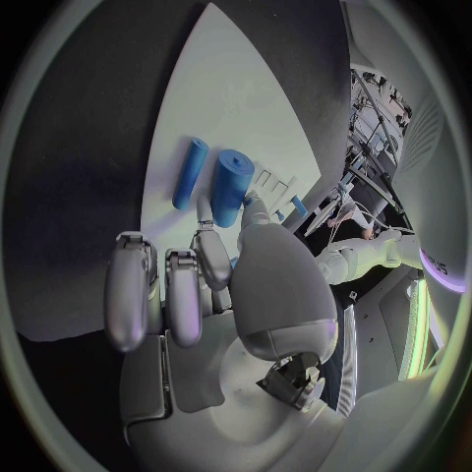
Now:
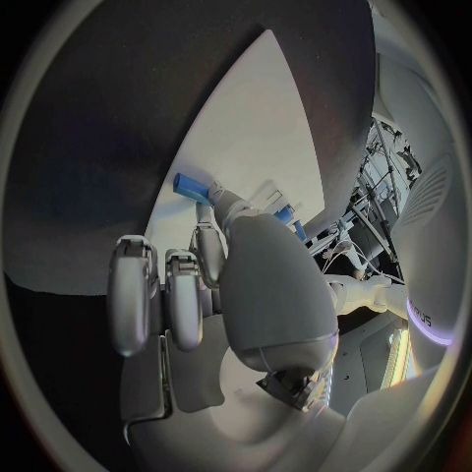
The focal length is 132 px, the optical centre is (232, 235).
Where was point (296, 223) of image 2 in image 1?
[293, 199]
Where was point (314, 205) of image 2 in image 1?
[308, 175]
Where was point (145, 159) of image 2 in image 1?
[118, 184]
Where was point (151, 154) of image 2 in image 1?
[123, 176]
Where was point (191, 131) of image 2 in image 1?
[155, 138]
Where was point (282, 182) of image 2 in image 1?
[269, 160]
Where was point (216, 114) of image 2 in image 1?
[177, 111]
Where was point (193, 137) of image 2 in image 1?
[159, 143]
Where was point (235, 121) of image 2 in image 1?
[199, 111]
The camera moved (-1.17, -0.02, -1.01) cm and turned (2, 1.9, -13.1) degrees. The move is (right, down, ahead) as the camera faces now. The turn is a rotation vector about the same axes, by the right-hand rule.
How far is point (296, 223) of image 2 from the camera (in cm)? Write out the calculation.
Match in image 1: (293, 199)
Lens distortion: too large to triangulate
Estimated depth ≈ 28.5 cm
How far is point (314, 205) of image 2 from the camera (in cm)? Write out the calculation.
Match in image 1: (308, 175)
Lens distortion: too large to triangulate
Estimated depth ≈ 27.3 cm
